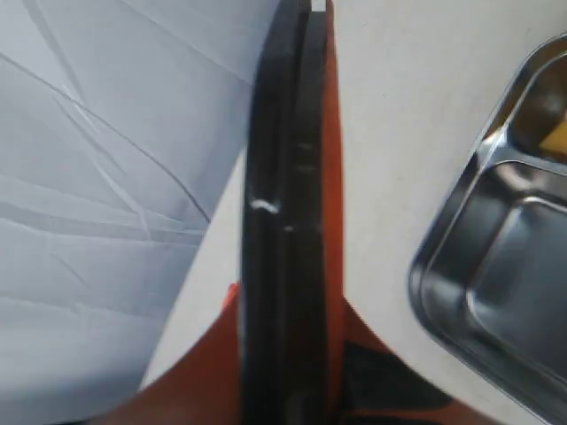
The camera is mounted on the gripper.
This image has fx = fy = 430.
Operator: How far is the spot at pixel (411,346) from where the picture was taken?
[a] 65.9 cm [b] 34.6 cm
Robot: b
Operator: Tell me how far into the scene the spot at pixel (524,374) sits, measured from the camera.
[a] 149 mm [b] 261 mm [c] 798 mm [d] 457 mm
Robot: b
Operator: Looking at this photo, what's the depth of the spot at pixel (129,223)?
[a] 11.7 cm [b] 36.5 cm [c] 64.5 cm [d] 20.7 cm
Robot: c
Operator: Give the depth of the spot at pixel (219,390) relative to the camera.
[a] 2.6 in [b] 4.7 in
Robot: a
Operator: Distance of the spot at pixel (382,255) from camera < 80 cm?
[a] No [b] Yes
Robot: b
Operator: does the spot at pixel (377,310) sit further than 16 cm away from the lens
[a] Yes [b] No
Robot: a
